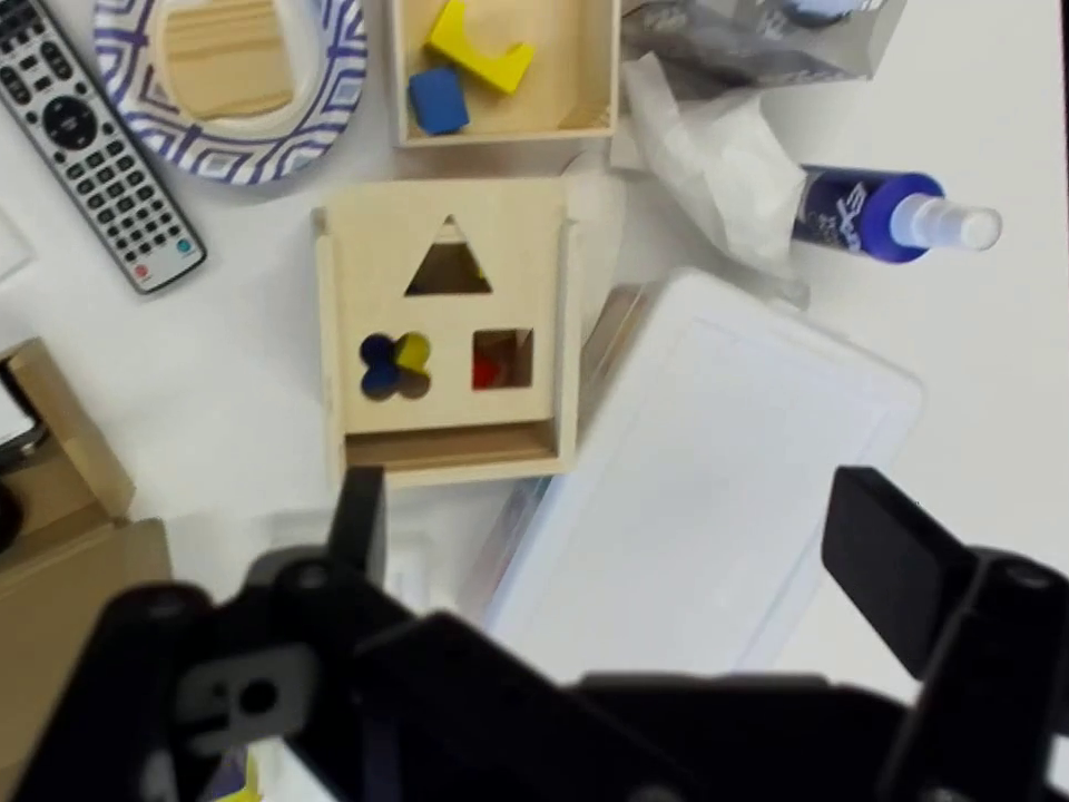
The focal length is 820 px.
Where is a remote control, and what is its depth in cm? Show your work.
Position in the image: (11, 35)
Edge pixels: (39, 151), (109, 102)
Apparent size = √((109 − 39)² + (151 − 102)²) = 85 px
True size ≈ 5.0 cm
Depth = focal length × true size ÷ apparent size = 820 × 5.0 ÷ 85 = 48.2 cm
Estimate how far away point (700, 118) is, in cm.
50.3
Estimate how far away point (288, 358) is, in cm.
56.2
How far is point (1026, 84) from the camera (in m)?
0.606
